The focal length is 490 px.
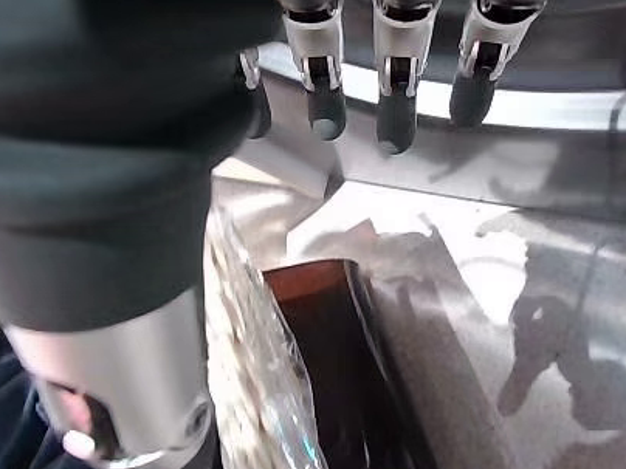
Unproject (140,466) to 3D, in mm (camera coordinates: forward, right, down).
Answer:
(88, -31, 42)

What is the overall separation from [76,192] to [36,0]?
2.0 cm

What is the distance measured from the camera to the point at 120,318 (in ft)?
0.231

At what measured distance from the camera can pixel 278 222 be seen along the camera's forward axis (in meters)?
0.715

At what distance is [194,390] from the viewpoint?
87mm

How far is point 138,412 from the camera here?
8.1 centimetres

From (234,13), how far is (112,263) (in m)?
0.035

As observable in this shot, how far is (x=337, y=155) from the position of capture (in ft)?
2.100

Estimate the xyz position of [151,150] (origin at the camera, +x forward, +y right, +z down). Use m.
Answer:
(0.059, -0.019, -0.010)

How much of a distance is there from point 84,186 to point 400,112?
0.145m

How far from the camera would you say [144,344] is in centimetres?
7.5

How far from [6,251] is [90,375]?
24 millimetres

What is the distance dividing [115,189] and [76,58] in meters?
0.015

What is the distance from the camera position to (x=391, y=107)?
182 mm

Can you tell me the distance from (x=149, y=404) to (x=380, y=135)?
5.53 inches

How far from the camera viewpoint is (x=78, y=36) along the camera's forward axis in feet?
0.156

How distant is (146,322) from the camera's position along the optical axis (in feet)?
0.239

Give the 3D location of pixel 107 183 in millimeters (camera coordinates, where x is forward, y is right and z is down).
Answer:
(58, -23, -6)
